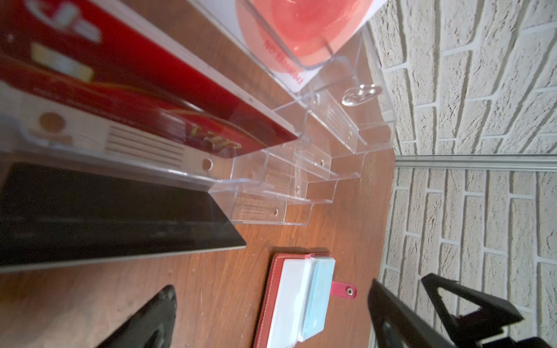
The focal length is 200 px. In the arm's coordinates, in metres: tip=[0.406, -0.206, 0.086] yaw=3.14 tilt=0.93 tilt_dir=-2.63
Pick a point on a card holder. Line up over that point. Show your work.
Card holder: pixel (300, 284)
Going straight down, the gripper lands at: (194, 253)
Offset right in the image ~ 0.127 m
Offset up in the image ~ -0.074 m
Image right, in the arm's axes = (cos(yaw), sin(yaw)) = (cos(3.14), sin(3.14)) = (-1.000, 0.002)
Image up, in the arm's axes = (-sin(yaw), cos(yaw)) = (-0.002, -1.000)
Move = offset right * image right + offset up * image up = 0.127 * (-1.000, 0.002) + (-0.074) * (-0.002, -1.000) = (-0.127, 0.074) m
New position = tip + move = (0.406, -0.206) + (-0.127, 0.074) = (0.279, -0.132) m
Distance to move = sqrt((-0.127)**2 + 0.074**2) = 0.147 m
Lined up before moving (within 0.02 m)? 0.147 >= 0.02, so no
